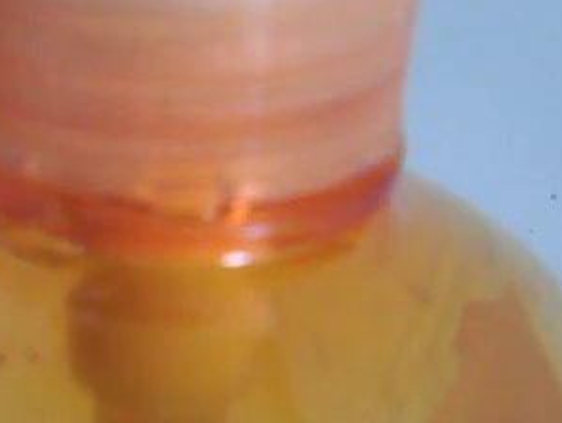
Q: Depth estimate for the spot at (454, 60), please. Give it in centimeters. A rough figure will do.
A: 39
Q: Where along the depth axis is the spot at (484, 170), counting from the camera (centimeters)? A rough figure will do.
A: 39
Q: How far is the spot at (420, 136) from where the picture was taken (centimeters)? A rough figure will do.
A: 41
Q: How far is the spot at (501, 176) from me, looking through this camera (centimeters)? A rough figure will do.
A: 38
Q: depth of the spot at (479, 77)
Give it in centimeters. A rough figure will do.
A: 39
